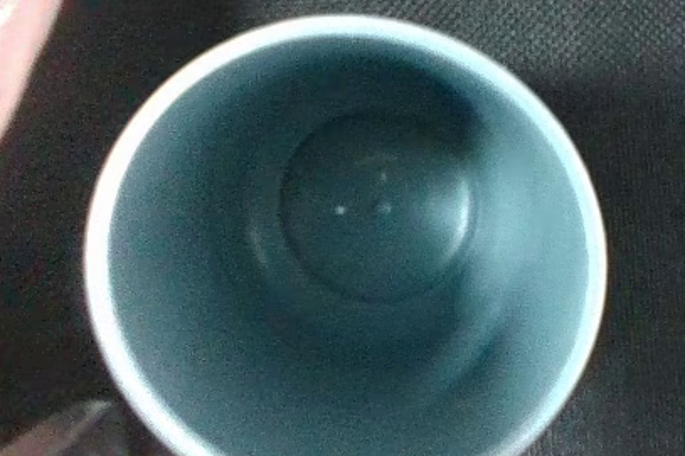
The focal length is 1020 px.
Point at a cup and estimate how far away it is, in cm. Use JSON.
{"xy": [345, 234], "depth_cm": 24.6}
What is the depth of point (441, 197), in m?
0.248
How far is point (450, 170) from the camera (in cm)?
24.6
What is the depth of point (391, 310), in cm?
24.5
